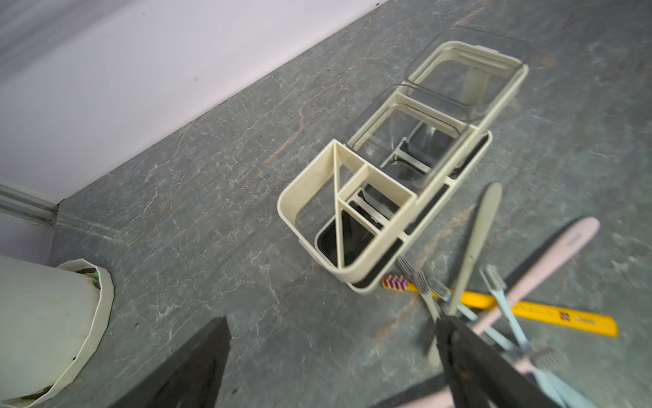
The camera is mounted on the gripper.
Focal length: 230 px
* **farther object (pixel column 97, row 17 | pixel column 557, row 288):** Pixel column 97, row 17.
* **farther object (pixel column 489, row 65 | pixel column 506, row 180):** Pixel column 506, row 180.
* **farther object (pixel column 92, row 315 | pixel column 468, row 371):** Pixel column 92, row 315.
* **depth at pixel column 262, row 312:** 26 cm.
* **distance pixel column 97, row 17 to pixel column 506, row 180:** 58 cm.
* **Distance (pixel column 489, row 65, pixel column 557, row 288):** 20 cm.
